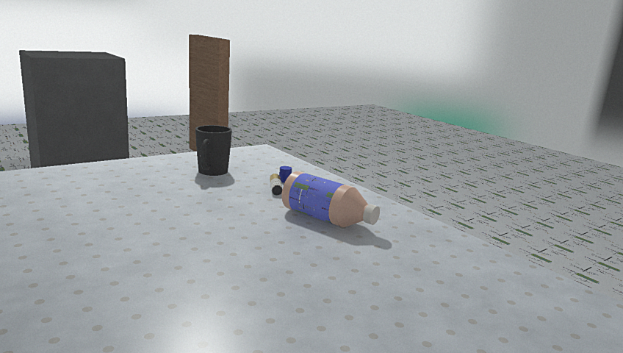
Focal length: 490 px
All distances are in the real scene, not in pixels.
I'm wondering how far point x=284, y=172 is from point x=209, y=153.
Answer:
Approx. 15.5 cm.
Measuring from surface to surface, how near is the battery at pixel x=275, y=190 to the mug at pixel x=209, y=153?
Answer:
Approx. 10.1 cm.
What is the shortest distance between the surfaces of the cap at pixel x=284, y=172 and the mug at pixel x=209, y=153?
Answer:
Approx. 10.9 cm.
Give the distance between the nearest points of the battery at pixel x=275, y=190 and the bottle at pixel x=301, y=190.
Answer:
Approx. 5.2 cm.
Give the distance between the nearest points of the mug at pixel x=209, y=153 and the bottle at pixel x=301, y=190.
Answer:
Approx. 20.6 cm.
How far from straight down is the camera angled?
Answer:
Approx. 72 deg.
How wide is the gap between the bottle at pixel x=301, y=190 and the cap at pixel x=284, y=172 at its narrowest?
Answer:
Approx. 11.4 cm.
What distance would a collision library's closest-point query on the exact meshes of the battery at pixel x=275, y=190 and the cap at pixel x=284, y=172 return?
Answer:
Approx. 0.8 cm.
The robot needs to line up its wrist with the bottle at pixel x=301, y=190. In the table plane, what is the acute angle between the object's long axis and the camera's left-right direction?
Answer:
Approx. 36 deg.
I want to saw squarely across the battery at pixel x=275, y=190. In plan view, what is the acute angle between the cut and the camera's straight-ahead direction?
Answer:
Approx. 82 deg.
